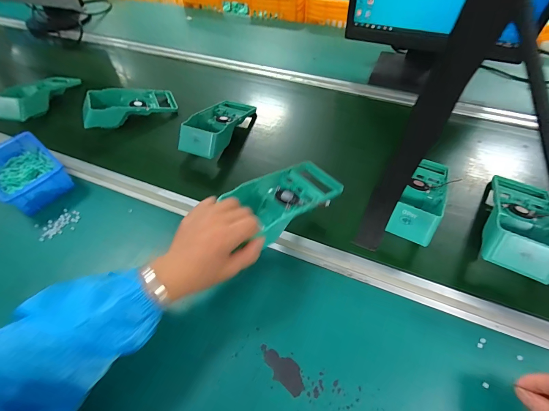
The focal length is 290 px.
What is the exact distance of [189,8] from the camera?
104.5cm

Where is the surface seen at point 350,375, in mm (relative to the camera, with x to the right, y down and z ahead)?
(86, 192, 329)

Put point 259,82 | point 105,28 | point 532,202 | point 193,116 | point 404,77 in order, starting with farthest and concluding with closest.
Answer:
1. point 105,28
2. point 259,82
3. point 404,77
4. point 193,116
5. point 532,202

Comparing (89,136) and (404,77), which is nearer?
(89,136)

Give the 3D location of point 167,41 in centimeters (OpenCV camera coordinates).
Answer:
(-43.8, -66.8, 119.2)

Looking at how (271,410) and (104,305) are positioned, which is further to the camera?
(271,410)

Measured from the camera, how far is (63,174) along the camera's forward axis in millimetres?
496

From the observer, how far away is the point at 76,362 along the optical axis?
25.7 centimetres

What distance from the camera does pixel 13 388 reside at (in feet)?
0.77

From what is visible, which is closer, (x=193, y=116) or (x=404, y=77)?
(x=193, y=116)

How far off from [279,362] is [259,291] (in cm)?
9.0

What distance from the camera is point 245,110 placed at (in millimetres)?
621

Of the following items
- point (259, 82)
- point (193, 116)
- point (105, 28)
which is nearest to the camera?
point (193, 116)

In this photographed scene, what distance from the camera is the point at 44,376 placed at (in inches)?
9.65

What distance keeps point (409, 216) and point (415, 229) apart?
0.068 feet

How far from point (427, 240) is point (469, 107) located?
16.05 inches

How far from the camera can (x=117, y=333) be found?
27.4 cm

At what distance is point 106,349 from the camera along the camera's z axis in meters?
0.27

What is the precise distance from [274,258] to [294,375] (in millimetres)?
148

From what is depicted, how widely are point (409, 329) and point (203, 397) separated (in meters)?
0.25

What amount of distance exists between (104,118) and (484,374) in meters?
0.75

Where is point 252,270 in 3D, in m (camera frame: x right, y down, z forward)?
(-0.031, 0.092, 0.412)

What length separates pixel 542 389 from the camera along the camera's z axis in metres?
0.26
